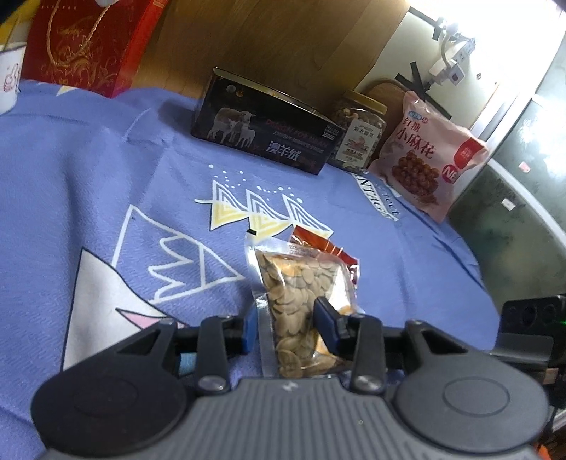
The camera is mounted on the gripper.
Range to the gold lid at [366, 102], in centimetres? Digits only.
42.8
Is the distance from the camera to the surface at [183, 152] greater than the distance to the blue patterned cloth at [106, 184]?
yes
Please tell me the depth of the surface at [208, 61] as seen from the camera. Measure in centimetres. Digits only.
38.0
Work out how far the surface at [111, 257] is from the camera's viewpoint. Measure in centimetres. Digits only.
12.7
